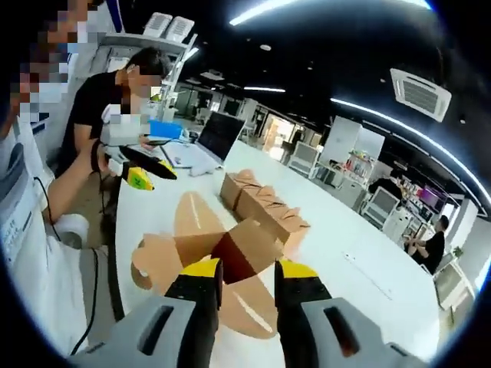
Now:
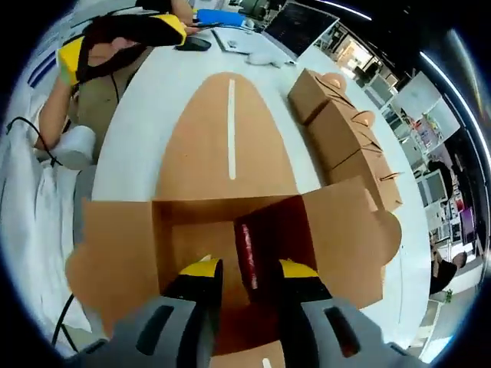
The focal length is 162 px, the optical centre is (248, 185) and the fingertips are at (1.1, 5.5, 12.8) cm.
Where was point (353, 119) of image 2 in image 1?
[257, 194]
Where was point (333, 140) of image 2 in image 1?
[250, 212]
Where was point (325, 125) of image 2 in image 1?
[243, 205]
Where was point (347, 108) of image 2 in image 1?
[255, 189]
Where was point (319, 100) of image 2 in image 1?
[237, 191]
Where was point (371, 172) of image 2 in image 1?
[273, 217]
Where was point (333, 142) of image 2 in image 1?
[250, 213]
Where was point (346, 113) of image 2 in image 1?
[253, 193]
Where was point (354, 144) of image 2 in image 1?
[260, 208]
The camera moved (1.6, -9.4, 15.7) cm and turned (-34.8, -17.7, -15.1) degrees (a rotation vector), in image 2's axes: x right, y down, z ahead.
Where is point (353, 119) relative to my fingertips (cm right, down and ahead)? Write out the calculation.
Same point in image 1: (257, 194)
Lens distortion: too large to triangulate
Depth ≈ 19.1 cm
Right of the camera ≈ 15.8 cm
Down from the camera ≈ -9.9 cm
Offset = (right, down, depth) - fingertips = (15.8, -9.9, 19.1) - (1.1, 5.5, 12.8) = (14.7, -15.4, 6.3) cm
If I closed now, would that point be between the fingertips? no
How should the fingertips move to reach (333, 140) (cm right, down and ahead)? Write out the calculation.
Same point in image 1: (250, 212)
Lens distortion: too large to triangulate
Depth ≈ 22.3 cm
Right of the camera ≈ 13.4 cm
Down from the camera ≈ -7.0 cm
Offset = (right, down, depth) - fingertips = (13.4, -7.0, 22.3) - (1.1, 5.5, 12.8) = (12.3, -12.5, 9.5) cm
If I closed now, would that point be between the fingertips? no
